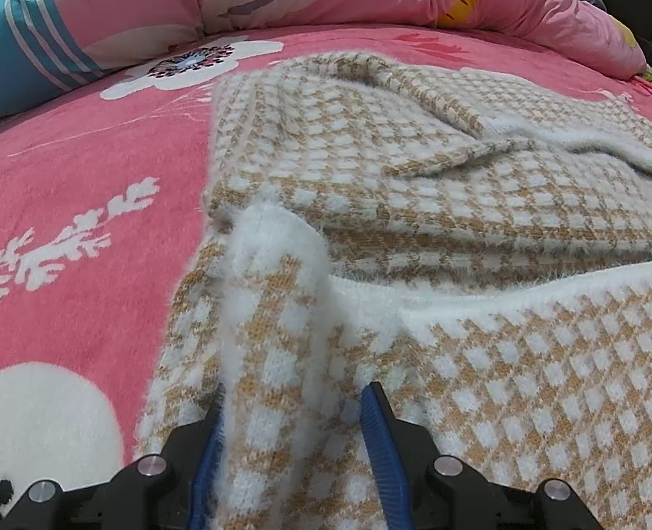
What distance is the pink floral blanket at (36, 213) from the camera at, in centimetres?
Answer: 20.8
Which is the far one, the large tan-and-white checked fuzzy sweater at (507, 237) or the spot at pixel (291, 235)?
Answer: large tan-and-white checked fuzzy sweater at (507, 237)
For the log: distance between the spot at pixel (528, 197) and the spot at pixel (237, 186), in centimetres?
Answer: 12.3
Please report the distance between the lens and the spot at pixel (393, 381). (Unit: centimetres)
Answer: 11.2
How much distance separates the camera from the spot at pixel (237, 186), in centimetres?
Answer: 14.1
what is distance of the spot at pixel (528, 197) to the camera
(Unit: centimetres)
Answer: 14.6
